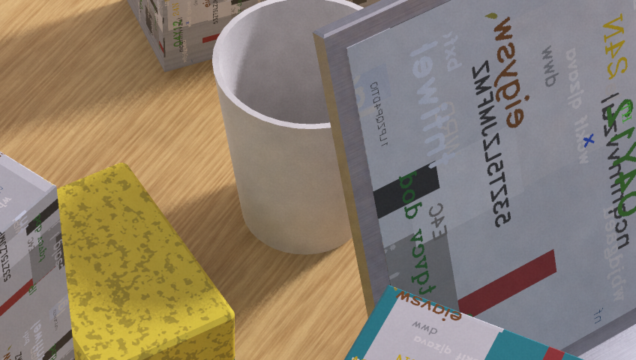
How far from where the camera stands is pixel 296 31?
954mm

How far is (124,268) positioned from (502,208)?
0.176 m

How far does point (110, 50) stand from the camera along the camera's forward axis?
1061mm

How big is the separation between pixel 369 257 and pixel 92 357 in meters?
0.136

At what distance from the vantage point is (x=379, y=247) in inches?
32.62

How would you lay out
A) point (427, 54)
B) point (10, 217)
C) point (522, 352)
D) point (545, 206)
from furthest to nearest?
point (545, 206) → point (427, 54) → point (10, 217) → point (522, 352)

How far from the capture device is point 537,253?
2.885 feet

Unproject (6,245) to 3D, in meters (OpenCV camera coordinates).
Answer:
(-0.114, 0.024, 0.737)

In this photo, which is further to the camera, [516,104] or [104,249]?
[104,249]

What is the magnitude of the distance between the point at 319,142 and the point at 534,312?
12.1 centimetres

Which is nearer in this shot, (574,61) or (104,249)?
(574,61)

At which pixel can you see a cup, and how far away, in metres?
(273, 151), 0.905 metres

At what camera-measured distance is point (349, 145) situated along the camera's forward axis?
31.50 inches

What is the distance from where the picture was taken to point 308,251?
3.179ft

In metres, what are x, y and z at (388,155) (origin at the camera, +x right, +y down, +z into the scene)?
(0.029, -0.010, 0.813)

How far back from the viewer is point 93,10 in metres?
1.081

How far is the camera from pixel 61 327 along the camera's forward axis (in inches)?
31.58

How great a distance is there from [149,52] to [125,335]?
223mm
